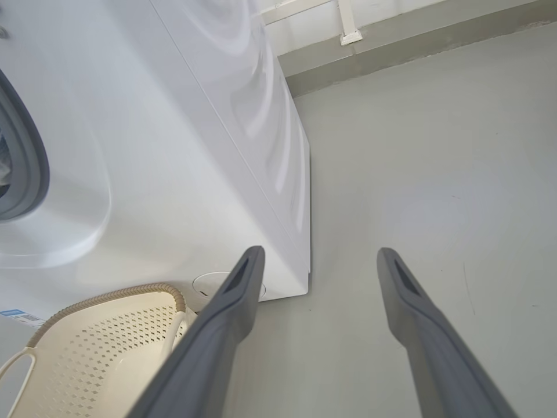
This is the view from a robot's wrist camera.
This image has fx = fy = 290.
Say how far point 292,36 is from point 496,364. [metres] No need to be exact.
0.93 metres
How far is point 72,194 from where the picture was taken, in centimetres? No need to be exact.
32 centimetres
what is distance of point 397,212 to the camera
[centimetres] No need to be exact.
45 centimetres
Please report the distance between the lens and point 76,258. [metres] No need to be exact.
0.38 metres
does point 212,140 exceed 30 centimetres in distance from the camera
No
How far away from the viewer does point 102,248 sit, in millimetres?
360 millimetres
